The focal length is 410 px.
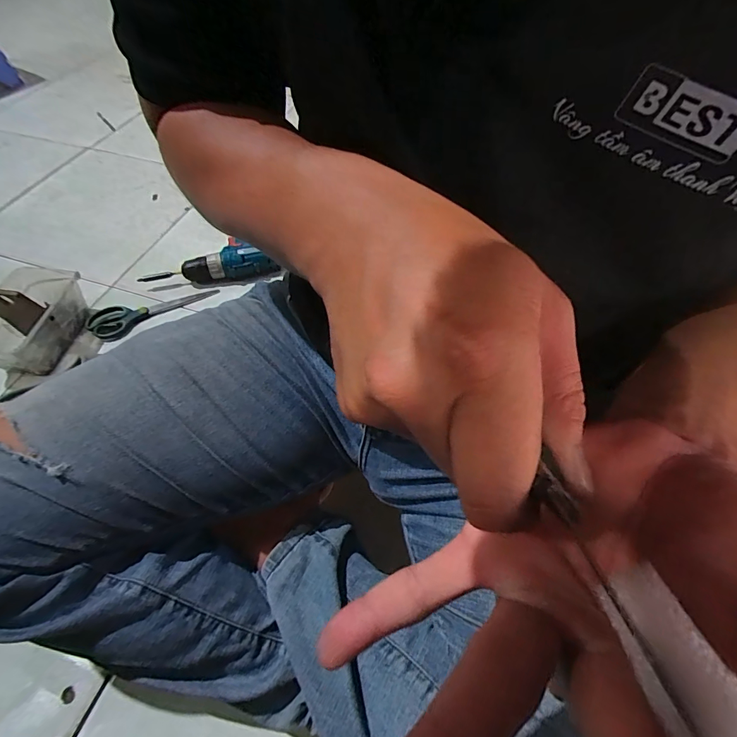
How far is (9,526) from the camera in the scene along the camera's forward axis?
0.304 meters

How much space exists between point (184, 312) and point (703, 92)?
0.757 m

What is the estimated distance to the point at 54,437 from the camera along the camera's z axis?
12.80 inches

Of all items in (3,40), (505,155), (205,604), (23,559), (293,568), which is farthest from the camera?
(3,40)

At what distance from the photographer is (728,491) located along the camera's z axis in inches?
4.60

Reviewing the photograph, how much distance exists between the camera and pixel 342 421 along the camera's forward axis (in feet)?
1.205

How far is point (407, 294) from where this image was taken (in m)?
0.127

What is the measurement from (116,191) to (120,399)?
862 mm

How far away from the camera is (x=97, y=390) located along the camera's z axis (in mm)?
342

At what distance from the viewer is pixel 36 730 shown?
0.418 metres

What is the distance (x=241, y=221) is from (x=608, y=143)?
0.185 m

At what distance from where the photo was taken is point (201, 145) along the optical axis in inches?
10.05

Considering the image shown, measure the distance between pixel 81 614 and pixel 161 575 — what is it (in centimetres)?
5.8

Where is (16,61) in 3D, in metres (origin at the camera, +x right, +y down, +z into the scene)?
(-1.171, -1.019, 1.363)

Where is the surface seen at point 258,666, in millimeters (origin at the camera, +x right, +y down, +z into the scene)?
(-98, 265, 365)

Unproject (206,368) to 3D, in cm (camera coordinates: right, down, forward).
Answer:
(-14.2, 0.0, 36.0)

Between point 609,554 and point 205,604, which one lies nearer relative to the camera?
point 609,554

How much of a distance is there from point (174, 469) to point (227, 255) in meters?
0.525

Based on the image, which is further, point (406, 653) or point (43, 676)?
point (43, 676)

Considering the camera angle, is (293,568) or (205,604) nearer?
(205,604)

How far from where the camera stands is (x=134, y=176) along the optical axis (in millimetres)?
999

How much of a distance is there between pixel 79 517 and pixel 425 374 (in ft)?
1.109

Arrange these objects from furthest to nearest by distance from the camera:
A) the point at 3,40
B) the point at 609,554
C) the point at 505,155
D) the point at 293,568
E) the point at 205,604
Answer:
the point at 3,40
the point at 505,155
the point at 293,568
the point at 205,604
the point at 609,554
